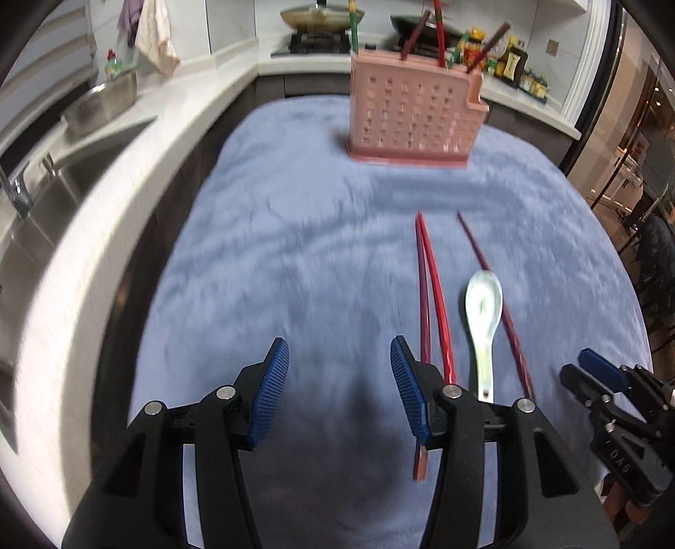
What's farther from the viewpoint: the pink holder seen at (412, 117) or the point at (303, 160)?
The point at (303, 160)
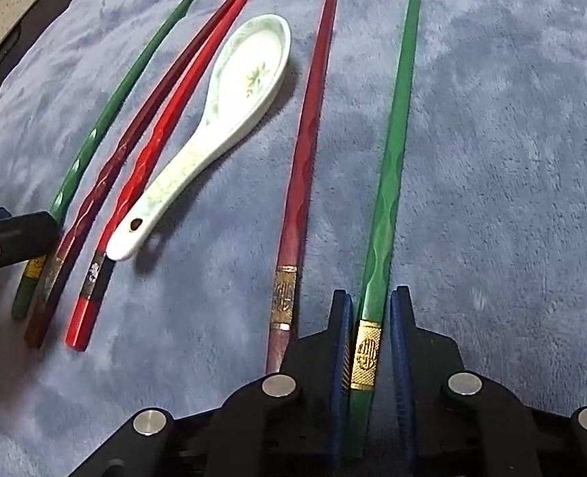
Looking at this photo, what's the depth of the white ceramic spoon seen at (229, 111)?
About 17.0 centimetres
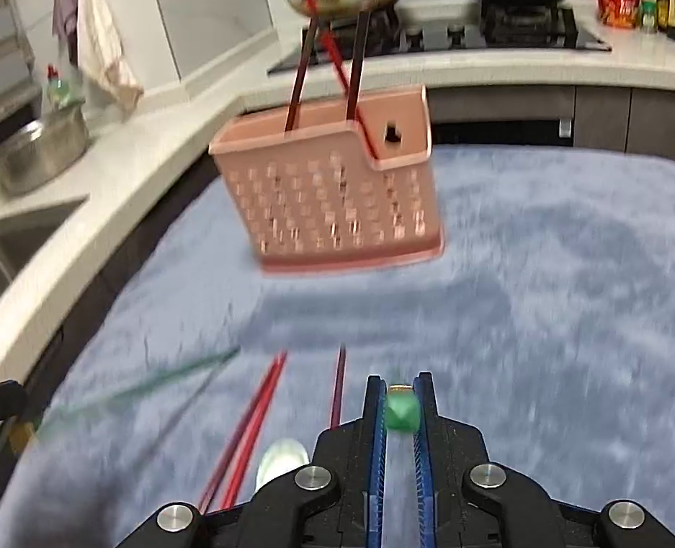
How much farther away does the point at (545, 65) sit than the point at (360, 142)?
About 35.9 centimetres
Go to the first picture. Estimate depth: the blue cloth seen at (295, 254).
About 23.1 centimetres
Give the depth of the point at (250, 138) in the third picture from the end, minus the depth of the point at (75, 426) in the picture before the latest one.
22.8 centimetres
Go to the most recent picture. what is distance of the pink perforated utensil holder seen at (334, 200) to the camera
About 38.1 centimetres
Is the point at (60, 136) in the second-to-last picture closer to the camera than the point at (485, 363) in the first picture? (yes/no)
No
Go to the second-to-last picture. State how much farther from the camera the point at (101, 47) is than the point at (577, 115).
About 12.0 centimetres
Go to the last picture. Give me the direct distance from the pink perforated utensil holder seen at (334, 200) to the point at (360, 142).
About 6.2 centimetres
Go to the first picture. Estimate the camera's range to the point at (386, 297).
About 21.1 centimetres
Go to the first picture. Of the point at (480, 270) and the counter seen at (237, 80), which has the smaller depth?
The point at (480, 270)
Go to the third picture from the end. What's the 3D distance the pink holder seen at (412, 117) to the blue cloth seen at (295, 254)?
About 22.0 centimetres
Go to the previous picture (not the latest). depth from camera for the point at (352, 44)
About 17.4 centimetres
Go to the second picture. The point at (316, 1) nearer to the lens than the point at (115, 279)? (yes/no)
No
